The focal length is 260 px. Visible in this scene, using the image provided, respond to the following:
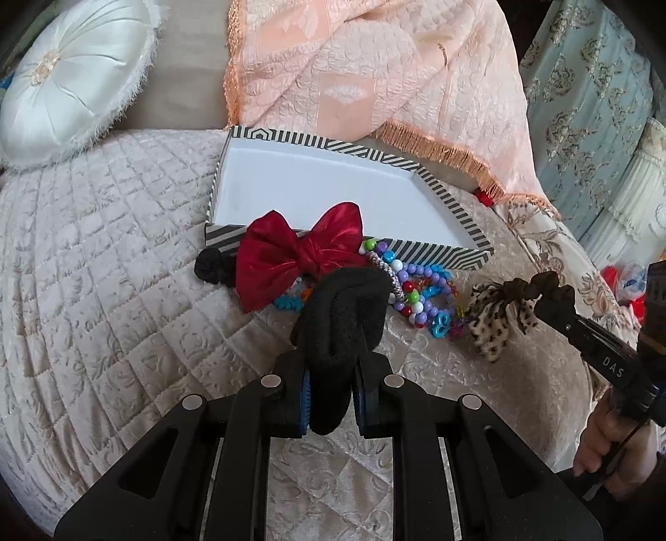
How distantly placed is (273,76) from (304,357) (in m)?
0.449

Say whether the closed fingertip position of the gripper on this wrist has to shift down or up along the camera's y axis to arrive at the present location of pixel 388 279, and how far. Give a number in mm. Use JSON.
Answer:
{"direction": "up", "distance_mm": 31}

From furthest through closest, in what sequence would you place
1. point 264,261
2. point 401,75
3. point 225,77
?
point 401,75 → point 225,77 → point 264,261

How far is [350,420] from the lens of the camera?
134mm

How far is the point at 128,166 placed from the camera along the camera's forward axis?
239 millimetres

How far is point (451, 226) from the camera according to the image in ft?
1.151

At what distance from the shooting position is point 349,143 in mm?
364

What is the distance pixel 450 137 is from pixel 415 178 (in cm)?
15.4

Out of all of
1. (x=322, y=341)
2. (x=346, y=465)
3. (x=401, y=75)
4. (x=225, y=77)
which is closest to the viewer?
(x=322, y=341)

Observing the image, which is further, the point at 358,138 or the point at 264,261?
the point at 358,138

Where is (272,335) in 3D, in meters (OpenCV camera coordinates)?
(-0.038, 0.041, 0.162)

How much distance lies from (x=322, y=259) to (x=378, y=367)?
10.2 cm

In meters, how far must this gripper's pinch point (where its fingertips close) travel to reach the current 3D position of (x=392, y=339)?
0.076

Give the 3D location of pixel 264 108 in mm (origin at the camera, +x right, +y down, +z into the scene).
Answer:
(-113, -286, 370)

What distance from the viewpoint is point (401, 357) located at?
7.03 inches

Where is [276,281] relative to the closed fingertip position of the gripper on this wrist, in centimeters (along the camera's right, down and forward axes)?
(-3.4, -2.9, 3.3)

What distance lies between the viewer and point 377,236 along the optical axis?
10.81 inches

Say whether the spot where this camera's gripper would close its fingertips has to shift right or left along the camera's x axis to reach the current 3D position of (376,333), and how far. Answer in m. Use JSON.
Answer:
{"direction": "right", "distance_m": 0.025}

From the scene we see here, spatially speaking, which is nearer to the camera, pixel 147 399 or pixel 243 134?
pixel 147 399

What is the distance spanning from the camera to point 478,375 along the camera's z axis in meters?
0.184

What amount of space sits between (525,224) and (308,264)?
65.2 cm

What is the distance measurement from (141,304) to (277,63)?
414 mm

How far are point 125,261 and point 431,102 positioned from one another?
54.2 cm

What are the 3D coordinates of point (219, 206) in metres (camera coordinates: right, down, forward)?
(-0.108, -0.065, 0.229)

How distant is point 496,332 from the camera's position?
173 millimetres

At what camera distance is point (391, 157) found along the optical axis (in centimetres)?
39.6

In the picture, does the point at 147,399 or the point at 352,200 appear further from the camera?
the point at 352,200
